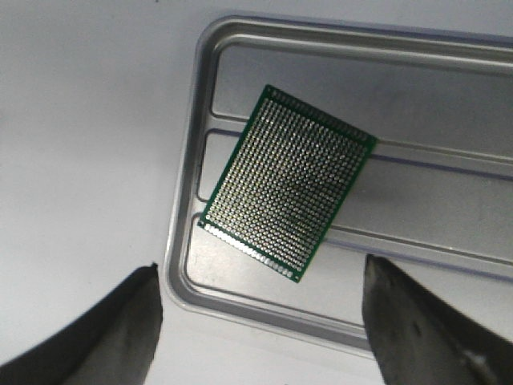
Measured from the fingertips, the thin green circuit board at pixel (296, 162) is 0.090 meters away.
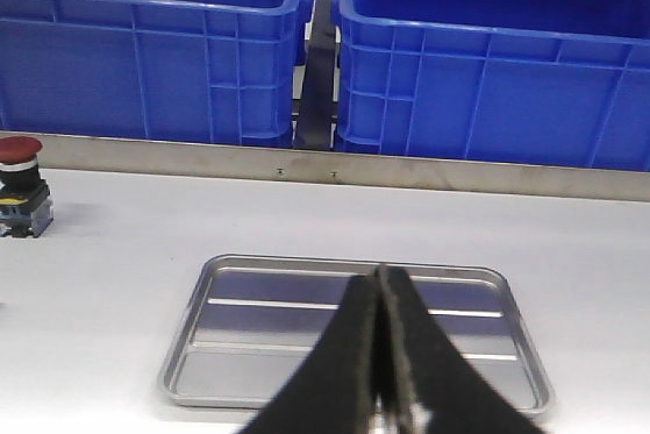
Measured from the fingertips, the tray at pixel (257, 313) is 0.312 meters away.
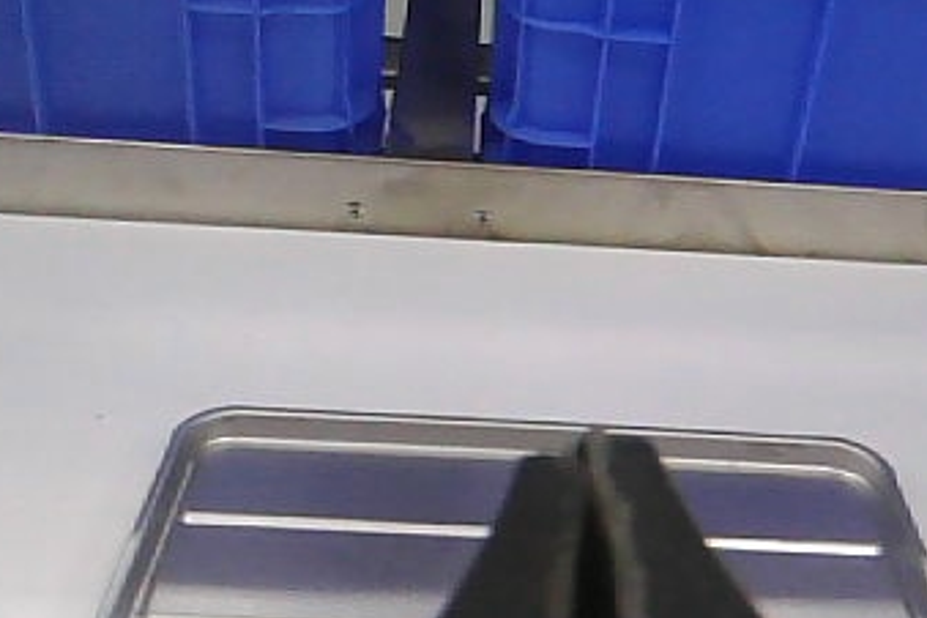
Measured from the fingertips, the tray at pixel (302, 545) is 0.309 meters away.
